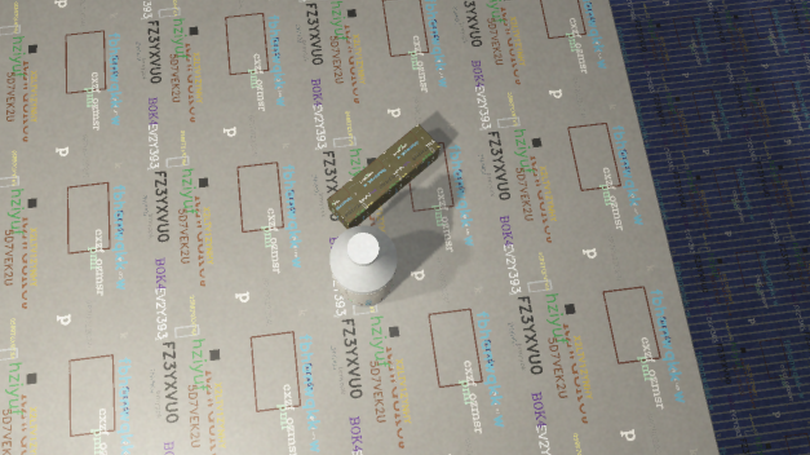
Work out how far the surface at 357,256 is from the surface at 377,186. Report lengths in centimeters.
16 centimetres
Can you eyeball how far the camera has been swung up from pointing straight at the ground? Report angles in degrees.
13 degrees
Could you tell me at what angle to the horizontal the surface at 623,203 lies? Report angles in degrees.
0 degrees
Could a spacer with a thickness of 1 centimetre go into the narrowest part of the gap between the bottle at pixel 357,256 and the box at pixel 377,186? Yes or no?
yes
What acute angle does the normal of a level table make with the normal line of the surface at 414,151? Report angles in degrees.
0 degrees
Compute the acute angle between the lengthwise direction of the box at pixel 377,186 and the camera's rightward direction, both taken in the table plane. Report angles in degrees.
42 degrees
